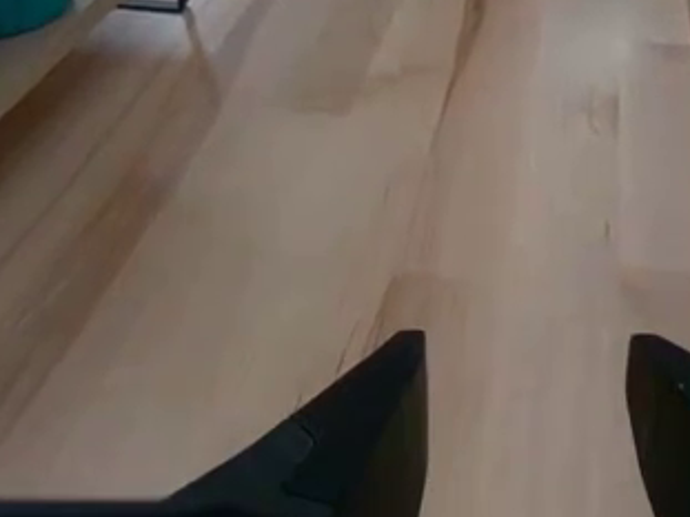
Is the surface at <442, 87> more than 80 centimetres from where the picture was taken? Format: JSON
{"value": false}
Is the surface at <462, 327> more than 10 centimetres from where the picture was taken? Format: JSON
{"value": true}
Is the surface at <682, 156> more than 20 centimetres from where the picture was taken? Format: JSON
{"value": true}
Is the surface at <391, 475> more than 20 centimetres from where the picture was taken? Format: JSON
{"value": false}
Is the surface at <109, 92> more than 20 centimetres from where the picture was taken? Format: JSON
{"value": true}
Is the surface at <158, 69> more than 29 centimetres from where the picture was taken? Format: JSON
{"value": true}
